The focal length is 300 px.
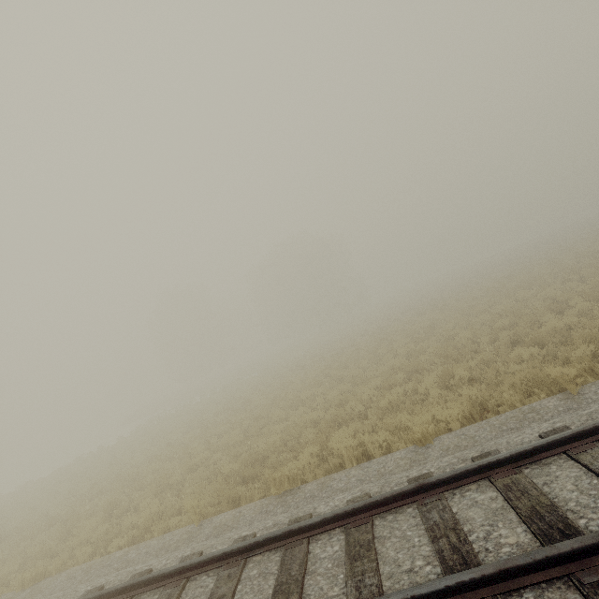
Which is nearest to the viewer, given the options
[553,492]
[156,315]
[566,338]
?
[553,492]

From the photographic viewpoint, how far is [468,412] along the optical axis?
6.80 m

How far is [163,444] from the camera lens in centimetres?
1784

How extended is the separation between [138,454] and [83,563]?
11213 millimetres

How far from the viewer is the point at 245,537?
5254mm

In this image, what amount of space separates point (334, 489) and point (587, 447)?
4075 mm

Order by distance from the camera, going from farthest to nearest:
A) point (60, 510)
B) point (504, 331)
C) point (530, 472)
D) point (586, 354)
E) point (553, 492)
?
1. point (60, 510)
2. point (504, 331)
3. point (586, 354)
4. point (530, 472)
5. point (553, 492)

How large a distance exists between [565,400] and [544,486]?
2.59 meters

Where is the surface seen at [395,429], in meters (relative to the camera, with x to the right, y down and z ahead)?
(2.37, 3.20, 7.39)

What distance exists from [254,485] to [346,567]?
16.6ft

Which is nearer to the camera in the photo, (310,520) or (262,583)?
(262,583)

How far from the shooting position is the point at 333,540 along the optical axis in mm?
4414

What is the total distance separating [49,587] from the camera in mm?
6871

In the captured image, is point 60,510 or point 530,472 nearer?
point 530,472

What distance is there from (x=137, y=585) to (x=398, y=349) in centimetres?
1246

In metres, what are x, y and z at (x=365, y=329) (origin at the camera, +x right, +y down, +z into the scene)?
(6.04, 2.79, 27.44)

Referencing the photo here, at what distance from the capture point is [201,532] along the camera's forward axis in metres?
6.42

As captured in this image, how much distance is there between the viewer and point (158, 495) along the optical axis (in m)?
10.0

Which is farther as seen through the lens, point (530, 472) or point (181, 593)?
point (181, 593)

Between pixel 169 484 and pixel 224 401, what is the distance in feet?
44.9

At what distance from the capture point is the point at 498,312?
46.9 feet

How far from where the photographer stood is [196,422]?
1942 cm
